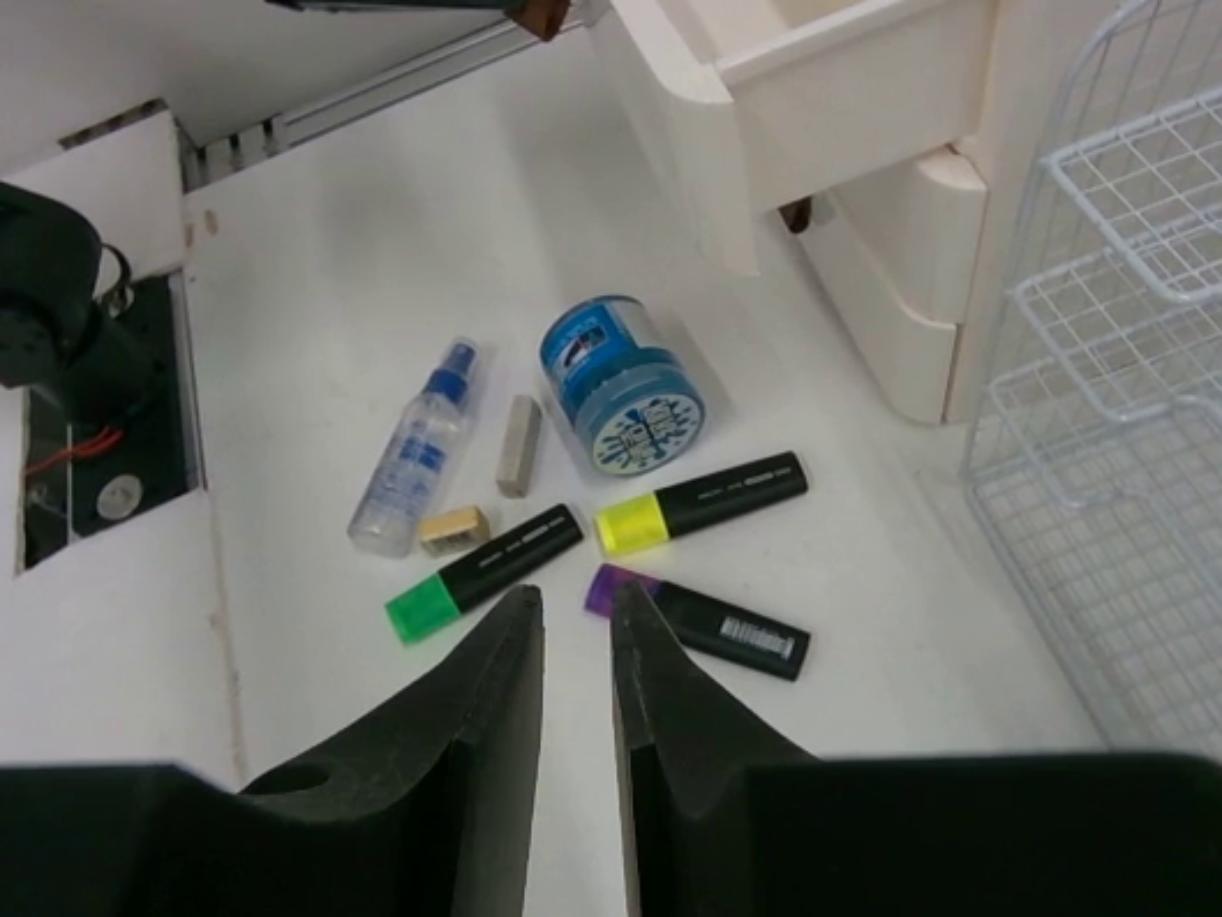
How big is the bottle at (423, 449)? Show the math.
True size ≈ 13.3 cm
Edges: (371, 553), (476, 344)
Size in pixels = √((476 - 371)² + (553 - 344)²) = 234 px
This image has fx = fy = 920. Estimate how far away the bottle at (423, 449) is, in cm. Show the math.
Depth = focal length · true size / size in pixels = 920 · 13.3 / 234 = 52.3 cm
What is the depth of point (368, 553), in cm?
49.0
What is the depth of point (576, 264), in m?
0.565
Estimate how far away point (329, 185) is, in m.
0.658
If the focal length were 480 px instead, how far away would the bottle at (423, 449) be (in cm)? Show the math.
Depth = focal length · true size / size in pixels = 480 · 13.3 / 234 = 27.3 cm
